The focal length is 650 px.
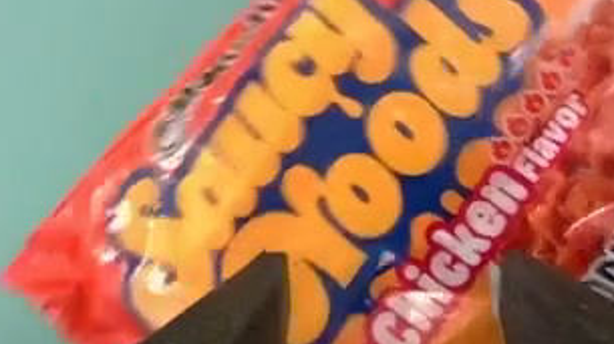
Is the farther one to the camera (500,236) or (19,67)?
(19,67)

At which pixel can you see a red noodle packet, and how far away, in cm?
(470, 143), 12.0 cm

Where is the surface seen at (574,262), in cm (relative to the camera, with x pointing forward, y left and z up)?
(11.2, -4.7, -1.6)

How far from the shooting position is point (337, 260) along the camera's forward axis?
12.1 centimetres

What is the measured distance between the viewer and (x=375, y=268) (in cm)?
11.9

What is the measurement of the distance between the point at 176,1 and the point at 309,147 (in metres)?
0.086

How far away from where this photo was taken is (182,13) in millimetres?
187

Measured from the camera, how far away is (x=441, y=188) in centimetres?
11.9

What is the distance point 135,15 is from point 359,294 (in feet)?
0.380

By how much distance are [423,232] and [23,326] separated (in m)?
0.109

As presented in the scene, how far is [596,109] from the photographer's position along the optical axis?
11.6cm

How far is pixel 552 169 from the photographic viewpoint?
0.116 m

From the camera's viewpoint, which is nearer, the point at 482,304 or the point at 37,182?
the point at 482,304

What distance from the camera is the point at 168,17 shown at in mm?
188

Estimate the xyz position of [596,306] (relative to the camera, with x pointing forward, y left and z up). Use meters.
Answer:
(0.081, -0.037, -0.017)

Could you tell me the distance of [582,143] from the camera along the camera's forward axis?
115mm

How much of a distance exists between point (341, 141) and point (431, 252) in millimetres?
27

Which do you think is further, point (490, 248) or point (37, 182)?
point (37, 182)
